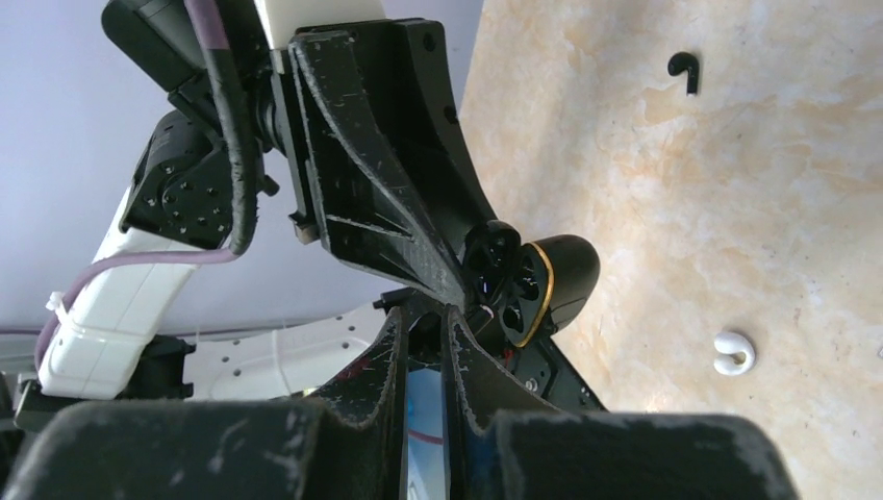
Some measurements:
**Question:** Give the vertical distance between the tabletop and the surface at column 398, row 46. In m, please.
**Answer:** 0.223 m

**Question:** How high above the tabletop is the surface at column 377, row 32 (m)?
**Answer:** 0.233 m

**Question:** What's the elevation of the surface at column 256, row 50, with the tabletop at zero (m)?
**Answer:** 0.279 m

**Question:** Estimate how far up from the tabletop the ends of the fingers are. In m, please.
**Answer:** 0.234 m

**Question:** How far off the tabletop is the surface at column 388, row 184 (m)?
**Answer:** 0.236 m

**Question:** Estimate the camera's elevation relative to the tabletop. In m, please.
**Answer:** 0.290 m

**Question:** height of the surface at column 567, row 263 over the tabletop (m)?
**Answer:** 0.183 m

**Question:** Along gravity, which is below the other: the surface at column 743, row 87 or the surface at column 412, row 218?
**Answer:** the surface at column 743, row 87

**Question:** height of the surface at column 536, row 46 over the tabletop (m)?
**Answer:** 0.000 m

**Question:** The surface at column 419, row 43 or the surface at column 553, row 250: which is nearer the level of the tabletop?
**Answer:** the surface at column 553, row 250

